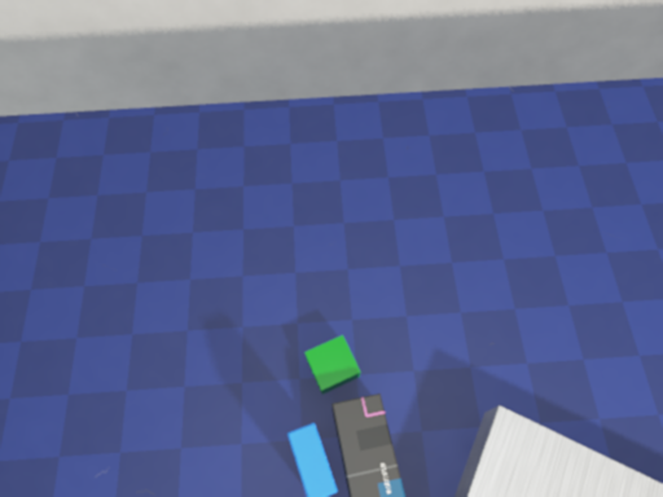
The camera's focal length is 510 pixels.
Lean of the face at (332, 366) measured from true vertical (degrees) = 90
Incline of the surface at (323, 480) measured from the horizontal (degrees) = 1
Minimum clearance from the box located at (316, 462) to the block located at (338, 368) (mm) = 21
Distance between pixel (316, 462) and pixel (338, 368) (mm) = 65
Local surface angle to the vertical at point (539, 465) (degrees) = 90
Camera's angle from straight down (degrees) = 25
